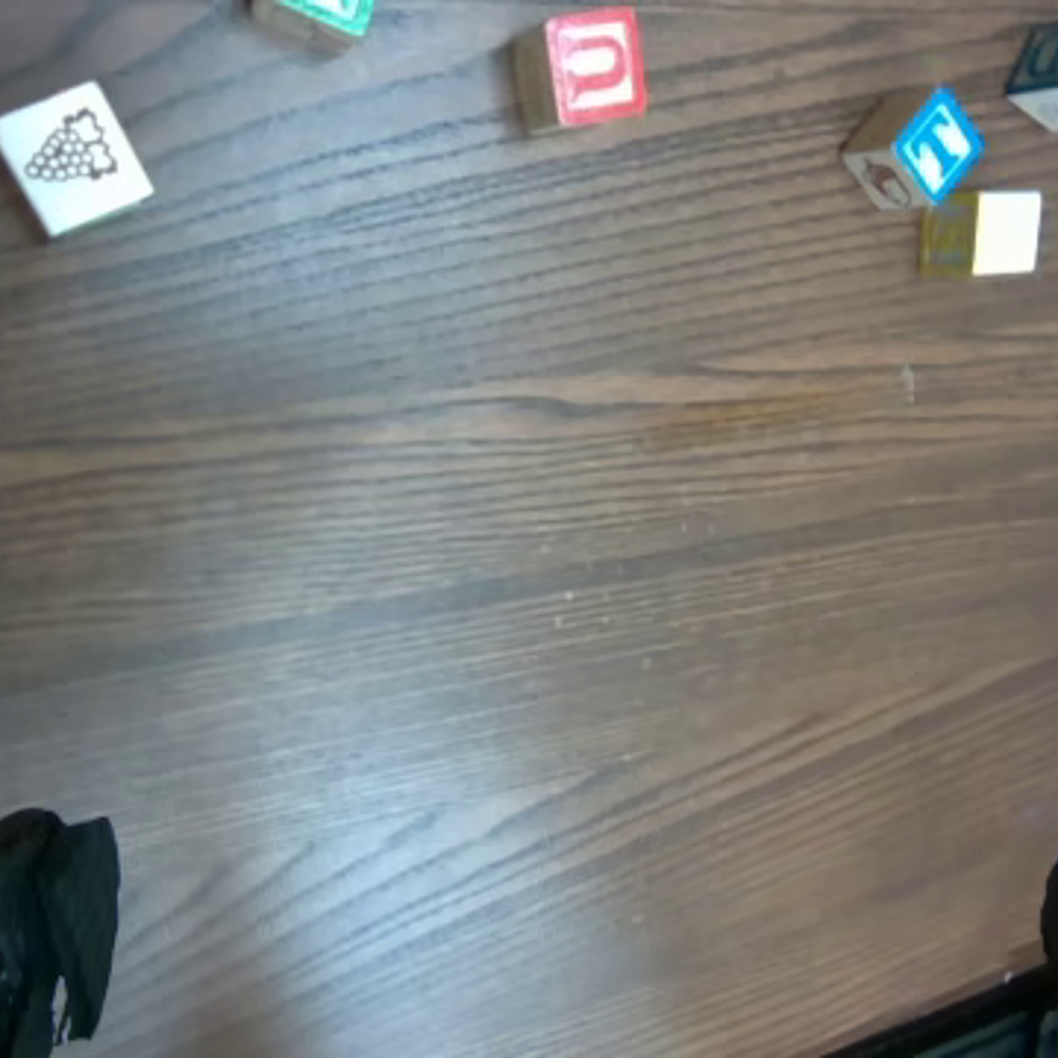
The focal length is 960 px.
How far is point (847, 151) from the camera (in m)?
0.357
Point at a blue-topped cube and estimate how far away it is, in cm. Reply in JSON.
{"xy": [912, 148], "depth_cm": 33.7}
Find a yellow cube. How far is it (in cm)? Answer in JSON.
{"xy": [985, 221], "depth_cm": 35.6}
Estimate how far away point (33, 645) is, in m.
0.306
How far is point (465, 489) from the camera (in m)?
0.344
